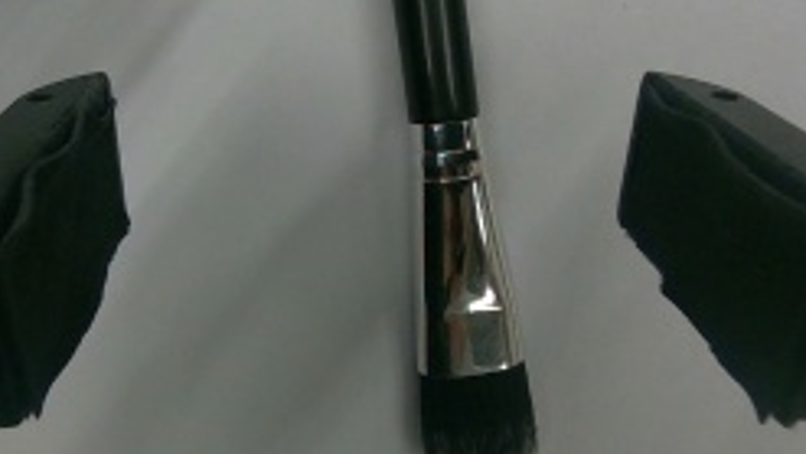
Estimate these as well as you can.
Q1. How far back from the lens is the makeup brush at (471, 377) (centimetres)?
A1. 12.6 cm or so.

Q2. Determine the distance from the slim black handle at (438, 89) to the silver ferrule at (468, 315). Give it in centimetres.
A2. Best guess: 4.0 cm.

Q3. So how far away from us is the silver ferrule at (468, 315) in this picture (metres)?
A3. Approximately 0.124 m.

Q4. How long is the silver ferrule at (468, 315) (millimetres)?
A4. 45 mm end to end.

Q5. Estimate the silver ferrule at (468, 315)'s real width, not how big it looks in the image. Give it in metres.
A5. 0.014 m or so.

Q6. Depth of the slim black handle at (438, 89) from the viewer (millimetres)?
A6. Its depth is about 118 mm.

